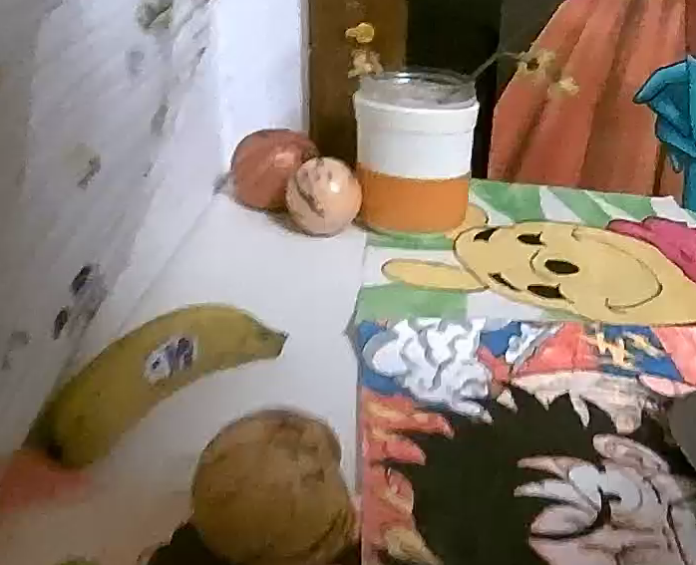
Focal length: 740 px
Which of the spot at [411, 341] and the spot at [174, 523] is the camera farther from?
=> spot at [411, 341]
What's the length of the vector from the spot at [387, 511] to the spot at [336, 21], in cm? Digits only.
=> 40.8
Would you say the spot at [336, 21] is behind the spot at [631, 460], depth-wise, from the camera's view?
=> Yes
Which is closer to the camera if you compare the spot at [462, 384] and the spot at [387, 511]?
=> spot at [387, 511]
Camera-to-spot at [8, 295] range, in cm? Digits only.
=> 21.4
